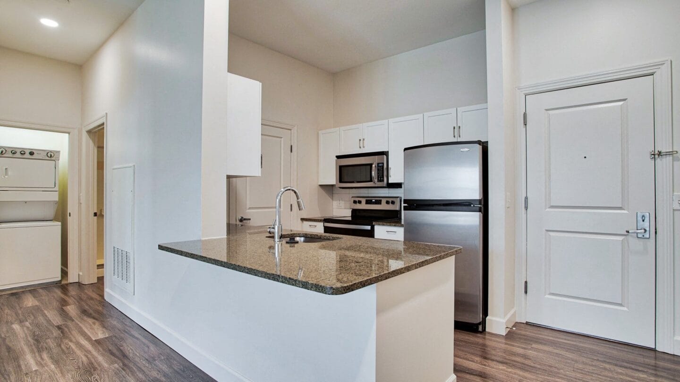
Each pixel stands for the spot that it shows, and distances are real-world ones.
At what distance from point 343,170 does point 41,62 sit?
3858mm

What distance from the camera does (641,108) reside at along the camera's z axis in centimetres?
251

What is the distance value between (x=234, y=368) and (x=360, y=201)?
8.84ft

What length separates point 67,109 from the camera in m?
4.31

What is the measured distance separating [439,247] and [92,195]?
175 inches

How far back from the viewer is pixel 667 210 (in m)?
2.42

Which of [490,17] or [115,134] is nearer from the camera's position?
[490,17]

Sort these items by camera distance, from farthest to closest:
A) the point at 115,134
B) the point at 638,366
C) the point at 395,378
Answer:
the point at 115,134
the point at 638,366
the point at 395,378

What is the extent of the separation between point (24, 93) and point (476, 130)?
505 cm

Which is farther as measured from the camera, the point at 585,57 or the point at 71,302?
the point at 71,302

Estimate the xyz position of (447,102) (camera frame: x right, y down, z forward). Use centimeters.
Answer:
(120, -99, 385)

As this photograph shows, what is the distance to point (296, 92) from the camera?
438 centimetres

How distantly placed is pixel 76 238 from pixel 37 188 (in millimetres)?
758

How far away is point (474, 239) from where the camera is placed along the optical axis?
2846mm

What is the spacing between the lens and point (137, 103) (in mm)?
3068

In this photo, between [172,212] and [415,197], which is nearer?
[172,212]

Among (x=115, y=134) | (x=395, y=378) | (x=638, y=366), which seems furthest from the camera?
(x=115, y=134)

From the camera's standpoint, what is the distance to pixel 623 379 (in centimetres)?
204

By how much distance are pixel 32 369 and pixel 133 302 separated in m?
0.92

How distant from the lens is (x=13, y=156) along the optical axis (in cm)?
409

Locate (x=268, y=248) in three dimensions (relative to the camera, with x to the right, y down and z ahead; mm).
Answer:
(-379, 308, 1835)

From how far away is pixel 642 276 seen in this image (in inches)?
98.4

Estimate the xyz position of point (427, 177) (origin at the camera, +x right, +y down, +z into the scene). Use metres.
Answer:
(0.78, -0.13, 3.09)
